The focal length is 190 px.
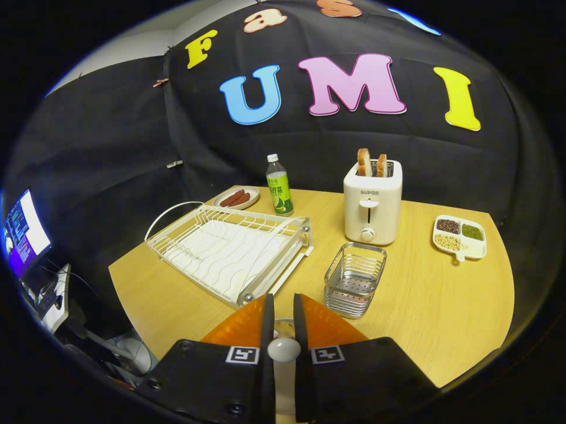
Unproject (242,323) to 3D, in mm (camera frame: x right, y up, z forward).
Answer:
(-24, -72, 91)

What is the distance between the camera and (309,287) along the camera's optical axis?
1.099 feet

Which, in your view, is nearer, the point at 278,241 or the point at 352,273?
the point at 352,273

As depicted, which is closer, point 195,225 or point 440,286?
point 440,286

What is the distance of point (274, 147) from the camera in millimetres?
780

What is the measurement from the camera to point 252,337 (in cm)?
7.5

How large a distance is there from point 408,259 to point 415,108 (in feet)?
1.811

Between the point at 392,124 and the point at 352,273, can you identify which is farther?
the point at 392,124

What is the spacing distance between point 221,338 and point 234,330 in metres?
0.011

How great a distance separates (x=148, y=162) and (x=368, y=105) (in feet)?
3.837

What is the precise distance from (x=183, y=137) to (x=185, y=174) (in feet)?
0.901

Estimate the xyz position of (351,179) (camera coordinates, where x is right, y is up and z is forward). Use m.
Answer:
(0.138, 0.078, 0.373)

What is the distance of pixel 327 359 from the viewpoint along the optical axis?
0.052 meters

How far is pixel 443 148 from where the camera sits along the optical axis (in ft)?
1.487

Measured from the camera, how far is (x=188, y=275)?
0.387m

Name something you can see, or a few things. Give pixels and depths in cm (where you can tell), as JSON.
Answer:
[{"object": "spoon", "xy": [283, 348]}, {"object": "desk", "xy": [434, 318], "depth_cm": 19.0}]

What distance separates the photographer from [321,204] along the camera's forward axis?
626 millimetres

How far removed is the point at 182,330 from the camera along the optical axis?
0.875 ft
